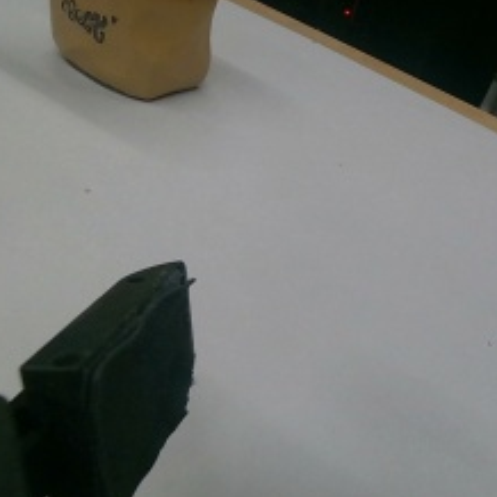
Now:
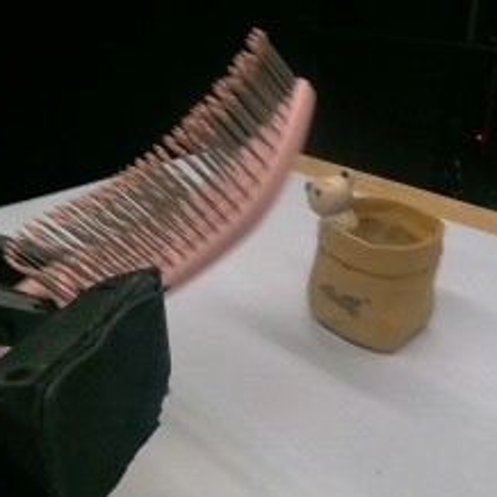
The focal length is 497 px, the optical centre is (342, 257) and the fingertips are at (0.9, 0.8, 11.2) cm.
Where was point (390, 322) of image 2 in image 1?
[145, 57]
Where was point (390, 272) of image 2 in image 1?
out of view
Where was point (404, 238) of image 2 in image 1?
out of view
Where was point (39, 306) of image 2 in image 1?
out of view
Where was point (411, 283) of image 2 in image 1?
[171, 7]
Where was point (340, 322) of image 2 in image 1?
[85, 53]
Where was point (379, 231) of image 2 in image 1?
out of view
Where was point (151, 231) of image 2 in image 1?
out of view
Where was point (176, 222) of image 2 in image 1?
out of view
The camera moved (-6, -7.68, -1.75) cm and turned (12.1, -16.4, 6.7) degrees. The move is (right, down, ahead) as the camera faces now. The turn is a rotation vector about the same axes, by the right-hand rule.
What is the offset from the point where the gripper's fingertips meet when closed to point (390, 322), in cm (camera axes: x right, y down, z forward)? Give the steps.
Same point in image 1: (145, 57)
Lens distortion: small
Corrected for the turn = (145, 57) rotated by (-12.1, 16.4, -6.7) degrees = (289, 194)
Shift in y = 194 - 322 = -128 px
Pixels from centre = 194 - 257 = -63 px
Depth = (focal length * move down - pixels from centre * move ahead) / shift = (497 * (-7.68) - (-63) * (-1.75)) / (-128) = (-3816.96 - 110.25) / (-128) = -3927.21 / (-128) = 30.7 cm
Right of the camera = (x - centre x) * depth / focal length = (390 - 342) * 30.7 / 497 = 3.0 cm
Down from the camera = (y - centre y) * depth / focal length = (322 - 257) * 30.7 / 497 = 4.0 cm
Offset = (right, down, depth) - fingertips = (3.0, 4.0, 30.7) - (0.9, 0.8, 11.2) = (2.1, 3.2, 19.5) cm
Would closing now pinch that exact spot? no
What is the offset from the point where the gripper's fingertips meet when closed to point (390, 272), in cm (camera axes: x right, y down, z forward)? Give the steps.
Same point in image 1: out of view, so can't triangulate
Depth ≈ 28.2 cm
Right of the camera = (x - centre x) * depth / focal length = (390 - 342) * 28.2 / 497 = 2.7 cm
Down from the camera = (y - centre y) * depth / focal length = (272 - 257) * 28.2 / 497 = 0.9 cm
Offset = (right, down, depth) - fingertips = (2.7, 0.9, 28.2) - (0.9, 0.8, 11.2) = (1.8, 0.1, 17.0) cm
Would closing now pinch that exact spot? no
